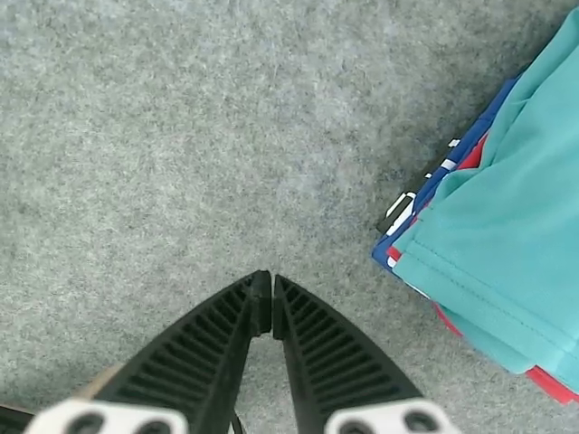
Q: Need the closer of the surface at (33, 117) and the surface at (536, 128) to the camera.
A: Pretty sure it's the surface at (536, 128).
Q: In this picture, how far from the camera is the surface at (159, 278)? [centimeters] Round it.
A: Roughly 24cm from the viewpoint.
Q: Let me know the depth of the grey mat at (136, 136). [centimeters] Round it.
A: I'd estimate 22cm.
